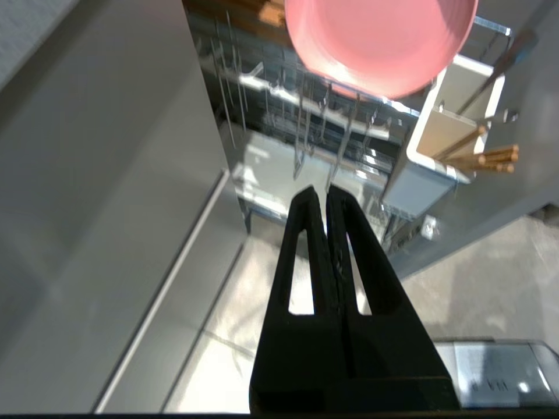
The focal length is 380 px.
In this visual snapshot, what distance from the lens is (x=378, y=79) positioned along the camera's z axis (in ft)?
1.670

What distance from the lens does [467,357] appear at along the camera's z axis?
0.661m

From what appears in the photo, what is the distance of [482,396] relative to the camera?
0.641m

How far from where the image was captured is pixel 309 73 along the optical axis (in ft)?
1.840

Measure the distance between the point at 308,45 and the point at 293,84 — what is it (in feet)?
0.306

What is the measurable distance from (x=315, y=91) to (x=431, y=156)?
7.80 inches

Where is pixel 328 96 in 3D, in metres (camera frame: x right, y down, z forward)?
(0.072, -0.167, 0.562)

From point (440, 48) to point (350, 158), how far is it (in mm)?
252

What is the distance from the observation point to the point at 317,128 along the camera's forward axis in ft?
2.125

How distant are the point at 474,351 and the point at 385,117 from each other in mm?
451

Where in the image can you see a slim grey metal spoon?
[510, 116]

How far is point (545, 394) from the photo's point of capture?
637 millimetres

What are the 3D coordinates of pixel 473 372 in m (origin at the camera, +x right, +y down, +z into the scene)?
(0.343, 0.290, 0.654)

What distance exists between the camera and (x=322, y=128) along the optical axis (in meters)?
0.632

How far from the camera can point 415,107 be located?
541 mm
